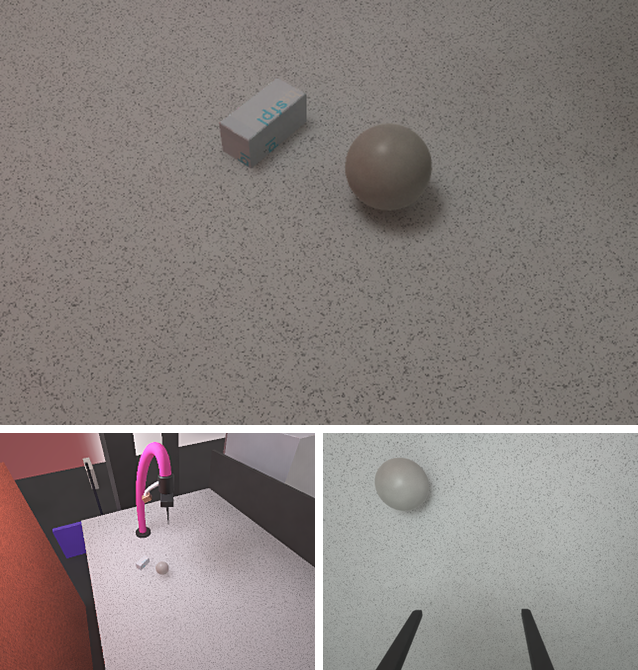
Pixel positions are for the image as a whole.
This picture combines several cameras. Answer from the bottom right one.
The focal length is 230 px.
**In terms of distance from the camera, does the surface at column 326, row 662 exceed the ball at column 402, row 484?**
Yep.

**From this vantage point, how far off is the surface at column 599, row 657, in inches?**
Roughly 17.3 inches.

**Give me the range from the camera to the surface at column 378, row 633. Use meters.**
Roughly 0.427 meters.

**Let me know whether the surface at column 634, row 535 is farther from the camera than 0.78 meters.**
Nope.

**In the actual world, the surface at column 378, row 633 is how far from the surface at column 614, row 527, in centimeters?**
Roughly 43.5 centimeters.

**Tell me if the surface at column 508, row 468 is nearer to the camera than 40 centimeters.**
Yep.

